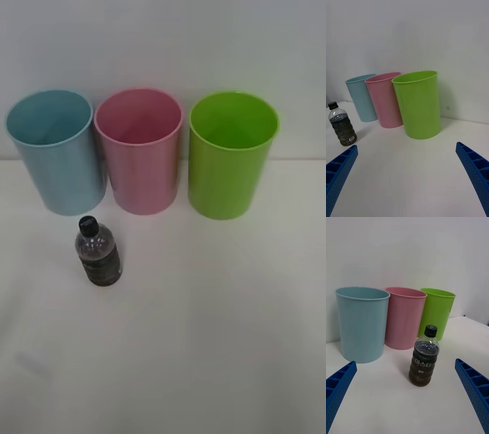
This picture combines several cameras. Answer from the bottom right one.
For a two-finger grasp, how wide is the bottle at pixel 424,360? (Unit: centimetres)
7 centimetres.
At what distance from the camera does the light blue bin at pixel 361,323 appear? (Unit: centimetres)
38 centimetres.
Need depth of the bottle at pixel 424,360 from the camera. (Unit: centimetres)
35 centimetres.
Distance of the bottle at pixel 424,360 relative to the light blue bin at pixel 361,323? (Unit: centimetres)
20 centimetres.
